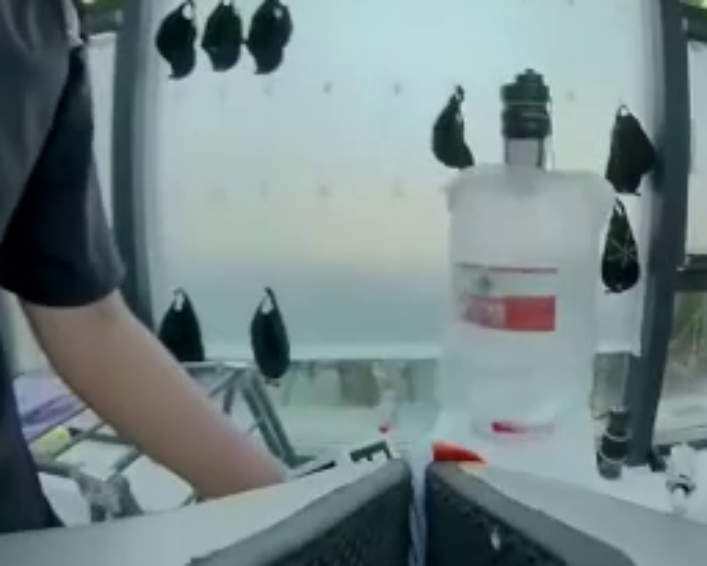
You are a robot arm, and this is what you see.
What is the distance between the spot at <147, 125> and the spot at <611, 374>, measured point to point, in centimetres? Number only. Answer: 172.3
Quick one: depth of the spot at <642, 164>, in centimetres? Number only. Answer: 102.6
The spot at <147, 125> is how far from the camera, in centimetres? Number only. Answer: 123.9
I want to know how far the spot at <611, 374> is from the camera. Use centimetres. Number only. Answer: 122.2
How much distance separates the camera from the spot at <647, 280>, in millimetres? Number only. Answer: 1093
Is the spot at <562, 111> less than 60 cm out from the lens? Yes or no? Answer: No
